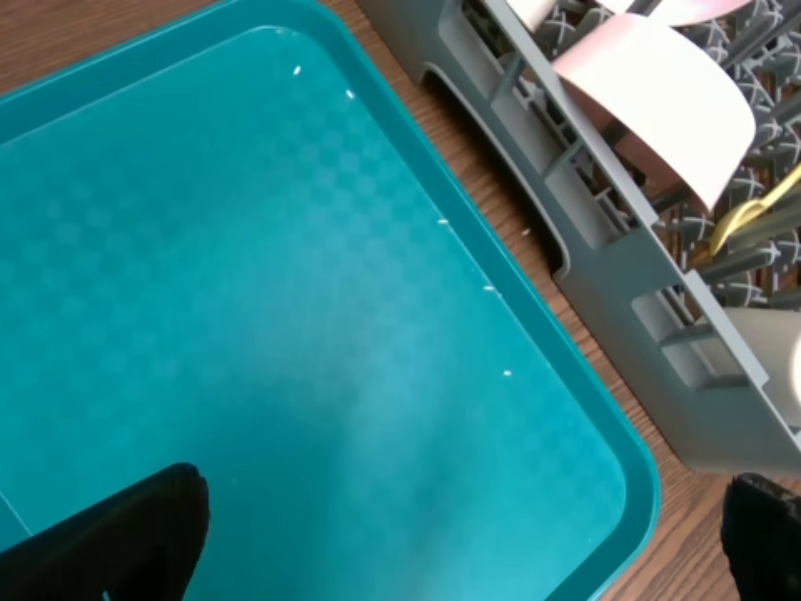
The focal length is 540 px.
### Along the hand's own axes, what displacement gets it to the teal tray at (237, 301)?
left 5.0 in, down 2.4 in and forward 7.9 in

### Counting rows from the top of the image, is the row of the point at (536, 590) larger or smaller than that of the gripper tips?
larger

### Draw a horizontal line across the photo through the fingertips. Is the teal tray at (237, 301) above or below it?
above

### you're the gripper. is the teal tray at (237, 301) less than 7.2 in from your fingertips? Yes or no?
no

